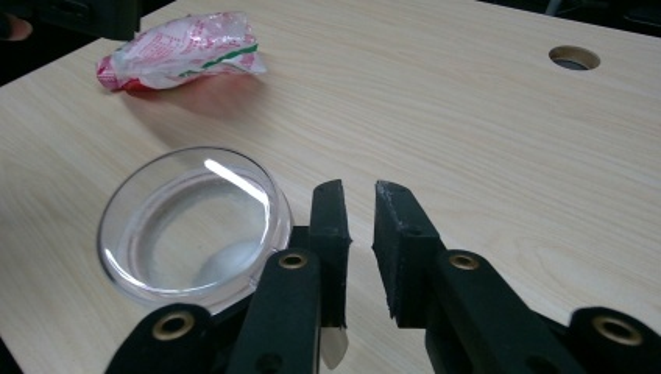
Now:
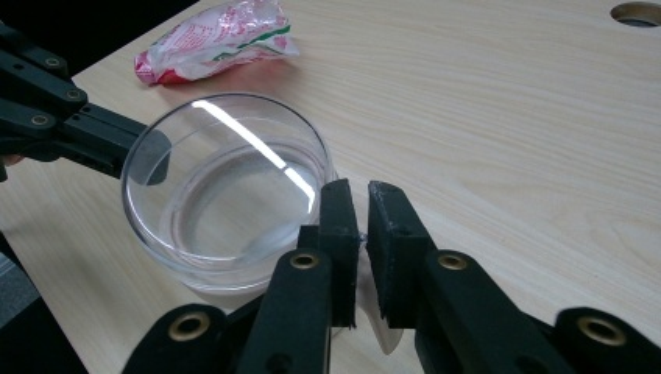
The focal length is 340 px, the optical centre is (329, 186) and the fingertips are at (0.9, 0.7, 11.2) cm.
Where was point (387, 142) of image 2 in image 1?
[345, 164]
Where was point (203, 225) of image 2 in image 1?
[163, 244]
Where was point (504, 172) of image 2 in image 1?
[449, 197]
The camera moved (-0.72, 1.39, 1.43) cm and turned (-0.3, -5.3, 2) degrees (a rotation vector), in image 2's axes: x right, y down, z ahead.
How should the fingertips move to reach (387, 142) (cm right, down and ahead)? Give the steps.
Match in image 1: (345, 164)
Lens distortion: small
Corrected for the turn = (345, 164) rotated by (0.3, 5.3, -2) degrees = (376, 161)
Shift in y = 161 - 142 = 19 px
Pixels from centre = 161 - 186 = -25 px
Depth = (focal length * move down - pixels from centre * move ahead) / shift = (340 * 1.39 - (-25) * 1.43) / 19 = (472.6 - (-35.75)) / 19 = 508.35 / 19 = 26.8 cm
Right of the camera = (x - centre x) * depth / focal length = (387 - 329) * 26.8 / 340 = 4.6 cm
Down from the camera = (y - centre y) * depth / focal length = (142 - 186) * 26.8 / 340 = -3.5 cm
Offset = (right, down, depth) - fingertips = (4.6, -3.5, 26.8) - (0.9, 0.7, 11.2) = (3.7, -4.2, 15.6) cm
If I closed now, would that point be between the fingertips? no
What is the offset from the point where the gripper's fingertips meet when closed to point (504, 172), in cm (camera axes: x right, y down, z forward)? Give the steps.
Match in image 1: (449, 197)
Lens distortion: small
Corrected for the turn = (449, 197) rotated by (0.3, 5.3, -2) degrees = (486, 191)
Shift in y = 191 - 172 = 19 px
Pixels from centre = 191 - 186 = 5 px
Depth = (focal length * move down - pixels from centre * move ahead) / shift = (340 * 1.39 - 5 * 1.43) / 19 = (472.6 - 7.15) / 19 = 465.45 / 19 = 24.5 cm
Right of the camera = (x - centre x) * depth / focal length = (504 - 329) * 24.5 / 340 = 12.6 cm
Down from the camera = (y - centre y) * depth / focal length = (172 - 186) * 24.5 / 340 = -1.0 cm
Offset = (right, down, depth) - fingertips = (12.6, -1.0, 24.5) - (0.9, 0.7, 11.2) = (11.7, -1.7, 13.3) cm
If I closed now, would that point be between the fingertips? no
